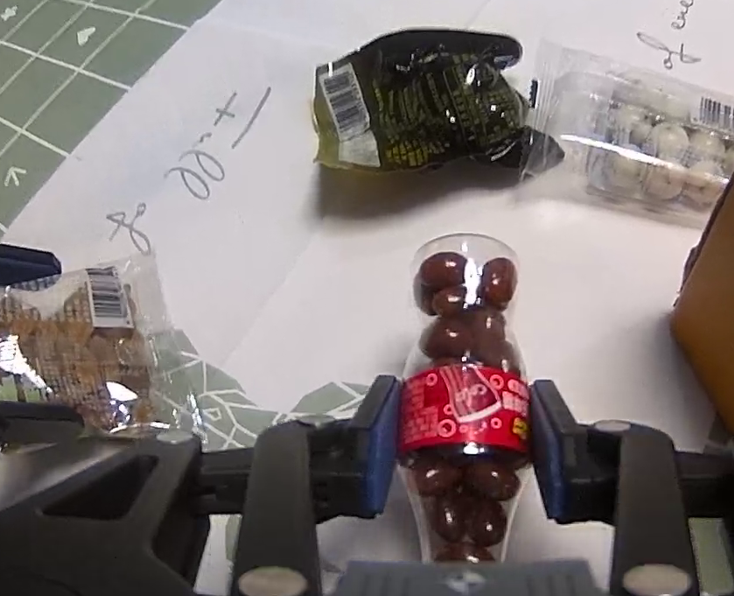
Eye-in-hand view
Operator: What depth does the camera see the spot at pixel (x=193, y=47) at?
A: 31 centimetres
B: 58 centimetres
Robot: A
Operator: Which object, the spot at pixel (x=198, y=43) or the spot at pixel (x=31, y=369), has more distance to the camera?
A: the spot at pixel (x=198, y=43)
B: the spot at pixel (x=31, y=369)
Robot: A
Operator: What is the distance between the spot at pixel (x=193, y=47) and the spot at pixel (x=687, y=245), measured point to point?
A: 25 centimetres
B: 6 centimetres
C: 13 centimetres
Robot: A
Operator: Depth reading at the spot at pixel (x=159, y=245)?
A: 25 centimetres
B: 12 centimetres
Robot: A
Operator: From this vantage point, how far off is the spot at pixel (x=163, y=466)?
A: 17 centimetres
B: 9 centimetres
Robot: B
